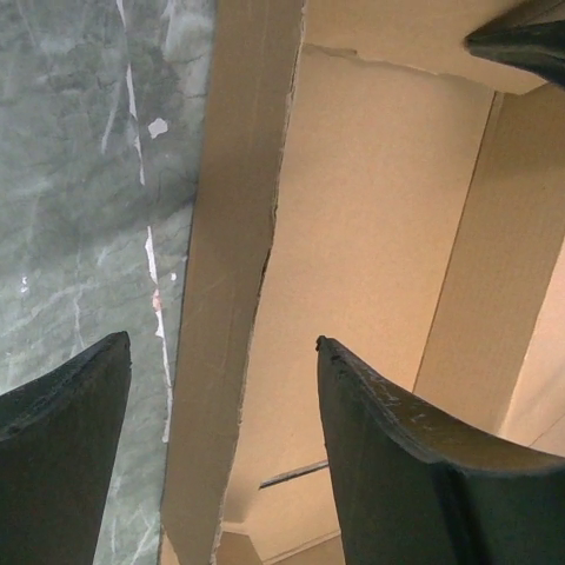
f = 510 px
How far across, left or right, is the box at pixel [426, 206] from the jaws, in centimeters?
10.7 cm right
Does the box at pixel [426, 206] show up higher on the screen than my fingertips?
yes
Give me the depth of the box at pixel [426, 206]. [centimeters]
28.2 cm
